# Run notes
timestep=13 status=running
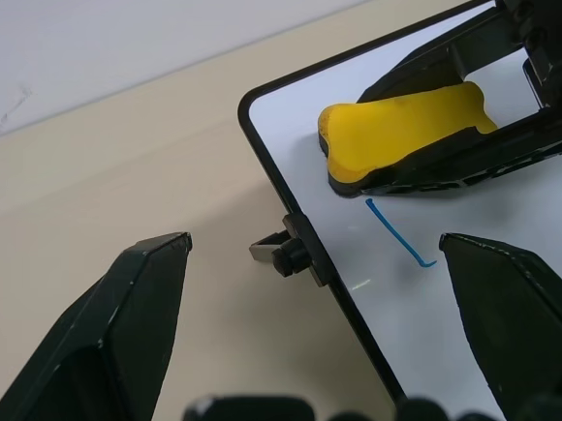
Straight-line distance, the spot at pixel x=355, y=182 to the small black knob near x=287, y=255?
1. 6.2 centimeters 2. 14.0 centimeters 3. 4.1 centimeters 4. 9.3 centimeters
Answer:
3
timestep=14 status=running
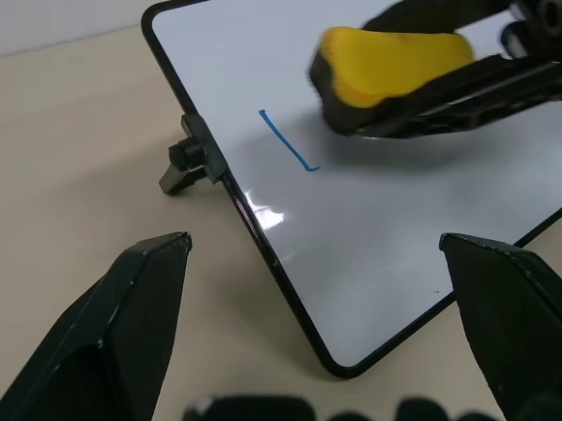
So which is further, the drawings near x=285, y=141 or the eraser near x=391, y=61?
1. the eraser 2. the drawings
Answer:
2
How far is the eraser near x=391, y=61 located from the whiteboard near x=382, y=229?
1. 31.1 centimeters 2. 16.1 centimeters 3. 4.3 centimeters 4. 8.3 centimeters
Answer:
4
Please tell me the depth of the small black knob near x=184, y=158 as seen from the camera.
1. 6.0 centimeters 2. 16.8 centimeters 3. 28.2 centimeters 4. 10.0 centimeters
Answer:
2
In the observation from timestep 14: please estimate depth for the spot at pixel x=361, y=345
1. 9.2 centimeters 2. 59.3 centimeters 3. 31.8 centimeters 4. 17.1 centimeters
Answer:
4
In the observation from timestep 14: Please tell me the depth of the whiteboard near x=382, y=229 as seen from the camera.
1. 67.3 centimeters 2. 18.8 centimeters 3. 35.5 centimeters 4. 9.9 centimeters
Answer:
2
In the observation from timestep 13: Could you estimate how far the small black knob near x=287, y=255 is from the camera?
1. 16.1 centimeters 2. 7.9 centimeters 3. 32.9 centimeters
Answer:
1
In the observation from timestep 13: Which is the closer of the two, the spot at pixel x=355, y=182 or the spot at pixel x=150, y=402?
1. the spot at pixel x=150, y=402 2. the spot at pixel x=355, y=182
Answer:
1
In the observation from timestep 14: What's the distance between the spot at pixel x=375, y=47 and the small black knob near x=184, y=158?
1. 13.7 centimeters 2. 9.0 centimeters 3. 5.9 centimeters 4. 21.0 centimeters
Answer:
2
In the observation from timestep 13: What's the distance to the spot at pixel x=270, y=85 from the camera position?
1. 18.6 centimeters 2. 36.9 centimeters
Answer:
1
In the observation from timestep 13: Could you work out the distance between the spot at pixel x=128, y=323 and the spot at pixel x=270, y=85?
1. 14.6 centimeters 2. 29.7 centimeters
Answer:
1
